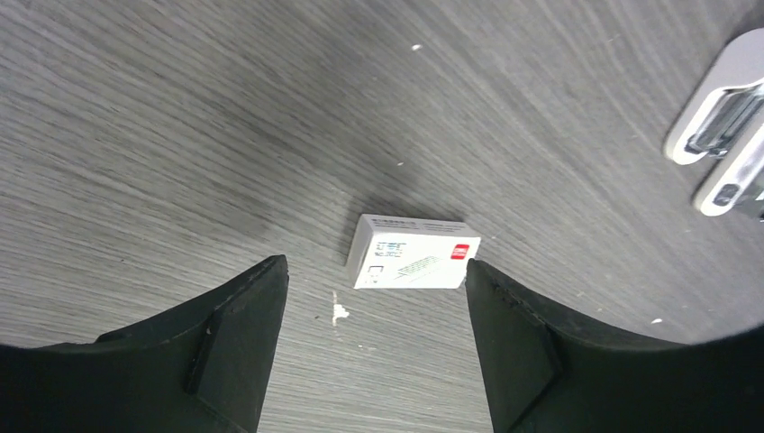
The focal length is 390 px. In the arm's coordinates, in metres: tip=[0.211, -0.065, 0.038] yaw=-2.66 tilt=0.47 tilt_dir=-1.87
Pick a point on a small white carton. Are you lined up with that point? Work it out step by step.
Small white carton: at (412, 253)
Going straight down, the gripper lands at: (360, 241)
Error right in the picture ≈ 0.022 m
Error up in the picture ≈ -0.008 m
Picture right, in the arm's axes = (cos(yaw), sin(yaw)) = (cos(-2.66), sin(-2.66)) = (-0.886, -0.463)
Picture up, in the arm's axes = (-sin(yaw), cos(yaw)) = (0.463, -0.886)
Move = error right · picture right + error up · picture up = 0.022 · (-0.886, -0.463) + (-0.008) · (0.463, -0.886) = (-0.023, -0.003) m
Target = tip + move = (0.211, -0.065) + (-0.023, -0.003) = (0.188, -0.068) m
Length of the move = √((-0.023)² + (-0.003)²) = 0.023 m
Lined up (within 0.02 m)? 0.023 ≥ 0.02, so no
